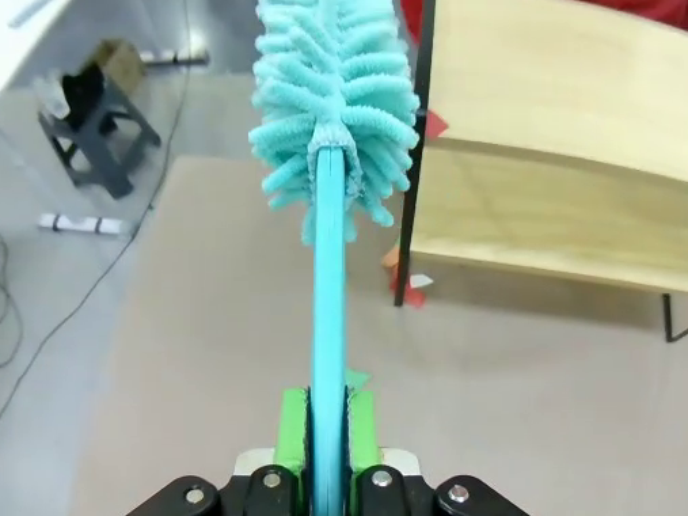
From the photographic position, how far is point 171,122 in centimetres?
199.8

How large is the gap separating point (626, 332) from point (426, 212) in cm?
34.6

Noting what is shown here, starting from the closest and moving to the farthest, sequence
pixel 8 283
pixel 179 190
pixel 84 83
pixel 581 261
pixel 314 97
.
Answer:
1. pixel 314 97
2. pixel 581 261
3. pixel 179 190
4. pixel 84 83
5. pixel 8 283

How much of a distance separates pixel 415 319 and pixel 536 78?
0.359 metres

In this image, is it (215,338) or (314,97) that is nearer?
(314,97)

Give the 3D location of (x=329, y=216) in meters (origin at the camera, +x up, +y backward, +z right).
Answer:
(0.013, -0.159, -0.005)

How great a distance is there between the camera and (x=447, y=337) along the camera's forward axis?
0.615m

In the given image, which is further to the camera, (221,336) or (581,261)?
(221,336)

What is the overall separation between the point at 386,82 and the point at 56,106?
1650mm

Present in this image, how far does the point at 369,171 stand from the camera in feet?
0.622

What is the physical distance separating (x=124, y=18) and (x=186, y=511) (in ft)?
9.817

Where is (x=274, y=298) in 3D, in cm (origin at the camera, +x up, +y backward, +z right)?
(-5.3, -65.4, -9.2)

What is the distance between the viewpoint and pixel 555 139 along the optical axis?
327mm

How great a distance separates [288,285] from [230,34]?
201.3 cm

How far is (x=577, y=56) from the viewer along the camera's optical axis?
14.25 inches

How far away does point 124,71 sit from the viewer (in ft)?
6.534

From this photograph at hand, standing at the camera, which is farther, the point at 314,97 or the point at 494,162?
the point at 494,162

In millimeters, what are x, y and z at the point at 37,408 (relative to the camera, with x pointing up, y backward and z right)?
(-527, -1465, -1092)

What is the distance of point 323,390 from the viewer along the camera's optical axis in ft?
0.458

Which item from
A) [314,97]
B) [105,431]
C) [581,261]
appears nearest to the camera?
[314,97]

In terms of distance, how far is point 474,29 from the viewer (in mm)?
378

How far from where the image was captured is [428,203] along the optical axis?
516 mm

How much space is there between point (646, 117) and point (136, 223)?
1778 mm
